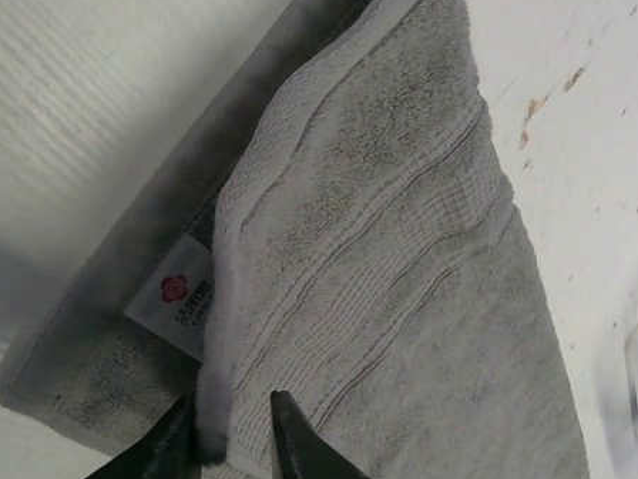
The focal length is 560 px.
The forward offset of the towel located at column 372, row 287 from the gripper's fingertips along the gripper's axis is seven centimetres.
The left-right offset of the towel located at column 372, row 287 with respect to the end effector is five centimetres to the right.
